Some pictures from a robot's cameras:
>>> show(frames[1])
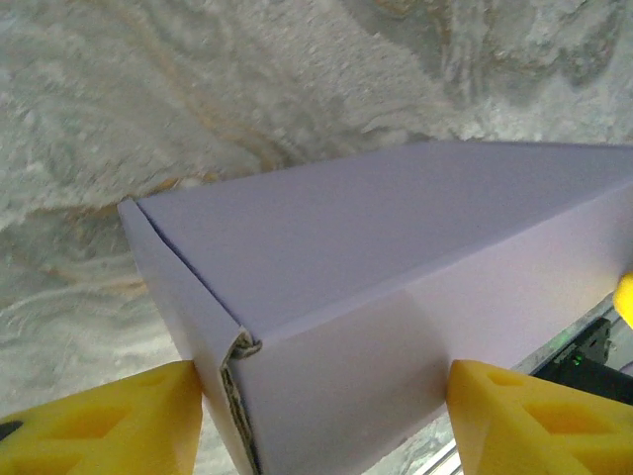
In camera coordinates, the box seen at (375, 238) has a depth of 0.096 metres.
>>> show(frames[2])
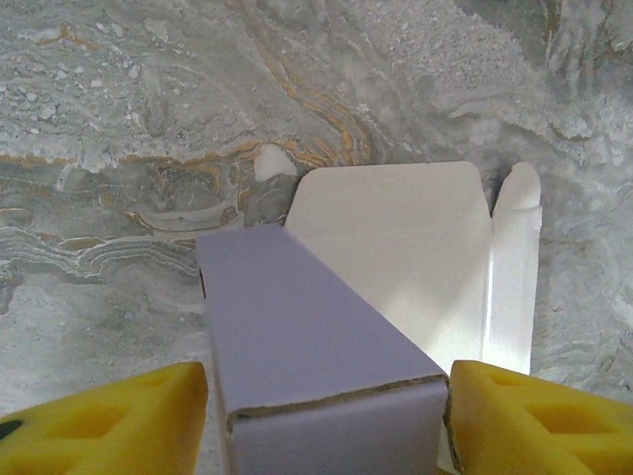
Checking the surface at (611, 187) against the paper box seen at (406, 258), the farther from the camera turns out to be the surface at (611, 187).
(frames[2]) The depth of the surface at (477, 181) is 0.240 metres.
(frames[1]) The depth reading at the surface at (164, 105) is 0.178 metres.
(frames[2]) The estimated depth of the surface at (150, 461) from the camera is 0.066 metres.
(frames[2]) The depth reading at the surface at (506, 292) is 0.264 metres.
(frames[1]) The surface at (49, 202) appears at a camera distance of 0.162 metres.
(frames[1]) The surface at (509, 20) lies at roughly 0.293 metres from the camera.
